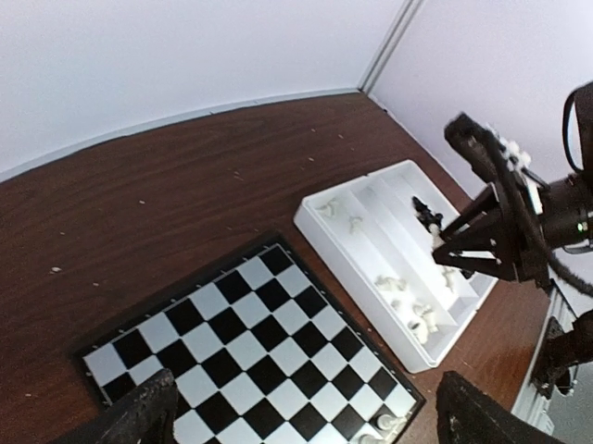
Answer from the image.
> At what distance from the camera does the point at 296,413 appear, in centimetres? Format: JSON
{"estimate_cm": 27.0}
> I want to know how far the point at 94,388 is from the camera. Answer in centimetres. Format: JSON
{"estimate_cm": 21.6}
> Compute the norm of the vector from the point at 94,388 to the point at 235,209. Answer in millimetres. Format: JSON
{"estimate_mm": 275}
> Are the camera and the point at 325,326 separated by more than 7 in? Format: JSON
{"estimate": true}
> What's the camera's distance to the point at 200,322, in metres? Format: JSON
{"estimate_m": 0.292}
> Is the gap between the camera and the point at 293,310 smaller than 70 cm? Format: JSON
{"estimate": true}
